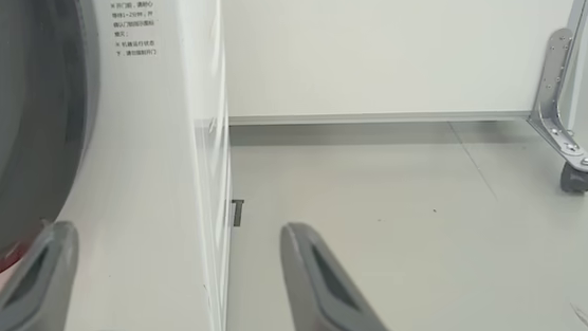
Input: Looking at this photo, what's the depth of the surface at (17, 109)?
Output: about 320 millimetres
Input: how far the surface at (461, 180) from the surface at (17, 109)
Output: about 841 millimetres
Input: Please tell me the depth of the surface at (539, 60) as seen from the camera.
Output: about 1022 millimetres
